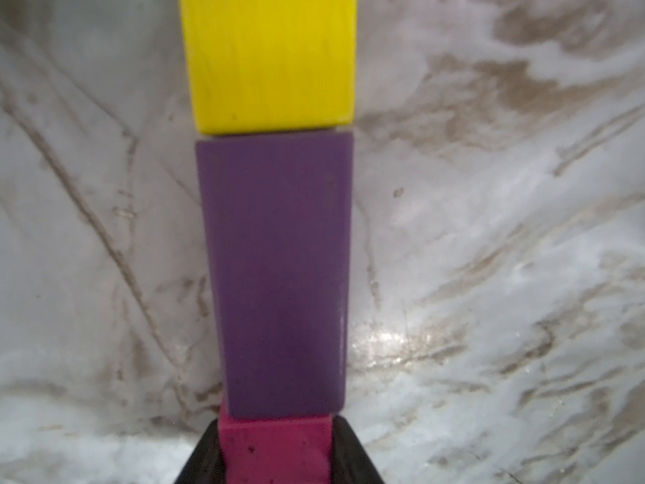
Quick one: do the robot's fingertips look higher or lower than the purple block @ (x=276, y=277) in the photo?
Lower

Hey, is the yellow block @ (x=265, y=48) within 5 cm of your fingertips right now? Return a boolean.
False

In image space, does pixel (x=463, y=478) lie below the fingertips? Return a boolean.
True

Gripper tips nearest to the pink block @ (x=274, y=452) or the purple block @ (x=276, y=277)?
The pink block

